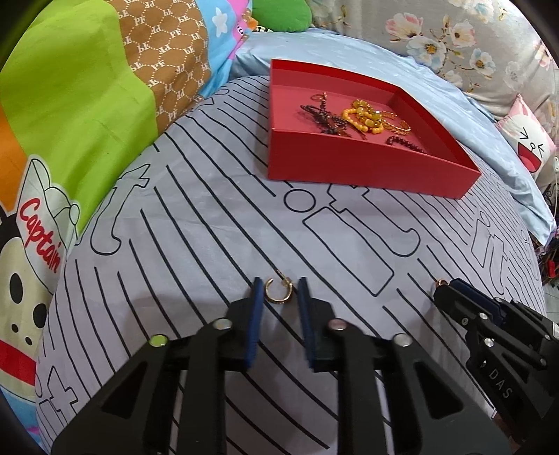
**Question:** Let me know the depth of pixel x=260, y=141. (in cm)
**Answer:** Pixel x=260, y=141 sits about 20.4 centimeters away.

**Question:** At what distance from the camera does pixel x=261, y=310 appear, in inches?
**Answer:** I'd say 3.8 inches.

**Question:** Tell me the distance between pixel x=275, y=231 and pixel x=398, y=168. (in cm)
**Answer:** Close to 12.0 centimeters.

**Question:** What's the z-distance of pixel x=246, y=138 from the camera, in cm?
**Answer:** I'd say 20.4 centimeters.

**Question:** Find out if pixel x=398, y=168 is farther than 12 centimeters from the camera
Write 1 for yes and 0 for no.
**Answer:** 1

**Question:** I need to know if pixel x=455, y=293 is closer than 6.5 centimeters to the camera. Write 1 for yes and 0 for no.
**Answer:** 0

